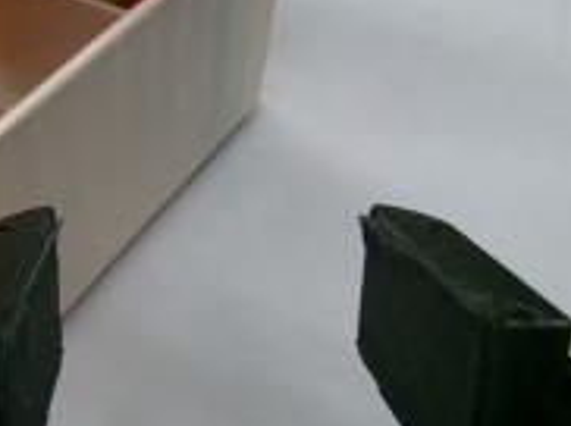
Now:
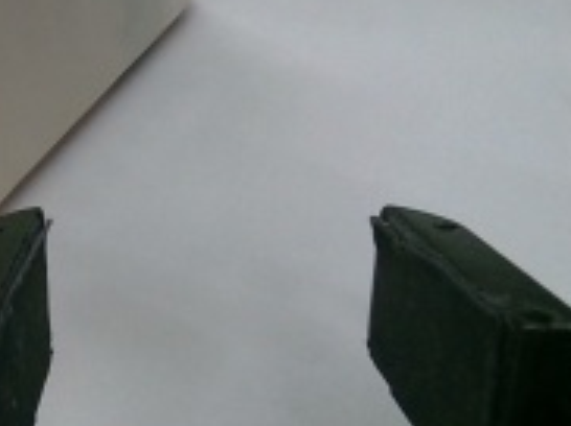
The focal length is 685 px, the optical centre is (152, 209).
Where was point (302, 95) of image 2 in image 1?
[359, 199]
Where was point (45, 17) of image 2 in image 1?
[148, 128]
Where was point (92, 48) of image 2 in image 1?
[178, 150]
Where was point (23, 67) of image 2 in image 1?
[126, 171]
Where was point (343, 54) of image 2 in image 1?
[396, 162]
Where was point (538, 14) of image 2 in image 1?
out of view
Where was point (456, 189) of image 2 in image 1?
hidden
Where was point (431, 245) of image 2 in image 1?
on the gripper
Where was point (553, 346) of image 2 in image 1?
on the gripper
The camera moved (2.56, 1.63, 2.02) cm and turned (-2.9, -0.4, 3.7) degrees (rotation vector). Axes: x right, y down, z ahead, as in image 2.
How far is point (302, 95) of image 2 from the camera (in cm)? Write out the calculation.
In image 1: (359, 199)
Lens distortion: small
Corrected for the turn = (359, 199) rotated by (2.9, 0.4, -3.7) degrees = (363, 151)
Parallax in x = 363 − 302 = 61 px
Pixels from centre = 363 − 152 = 211 px
Depth = (focal length × move right − pixels from centre × move ahead) / parallax = (685 × 2.56 − 211 × 2.02) / 61 = (1753.6 − 426.22) / 61 = 1327.38 / 61 = 21.8 cm
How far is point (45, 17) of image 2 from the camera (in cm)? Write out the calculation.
In image 1: (148, 128)
Lens distortion: small
Corrected for the turn = (148, 128) rotated by (2.9, 0.4, -3.7) degrees = (146, 93)
Parallax in x = 146 − 45 = 101 px
Pixels from centre = 146 − 152 = -6 px
Depth = (focal length × move right − pixels from centre × move ahead) / parallax = (685 × 2.56 − (-6) × 2.02) / 101 = (1753.6 − (-12.12)) / 101 = 1765.72 / 101 = 17.5 cm
